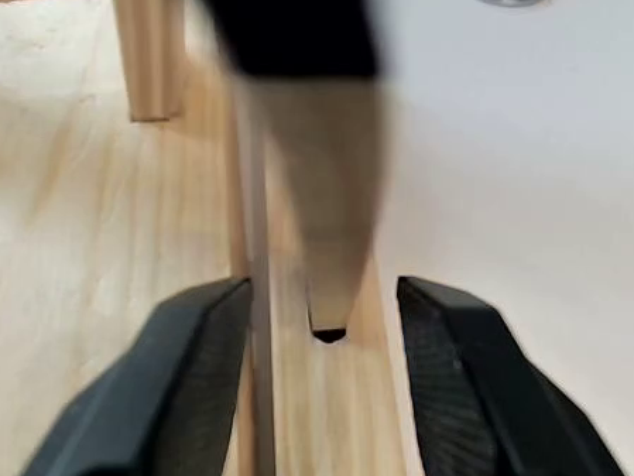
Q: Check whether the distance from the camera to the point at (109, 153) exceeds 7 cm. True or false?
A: True.
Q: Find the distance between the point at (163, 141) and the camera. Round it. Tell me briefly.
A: From the viewpoint of this photo, the point at (163, 141) is 15 cm away.
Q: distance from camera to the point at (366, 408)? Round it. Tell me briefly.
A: The point at (366, 408) has a depth from the camera of 11 cm.
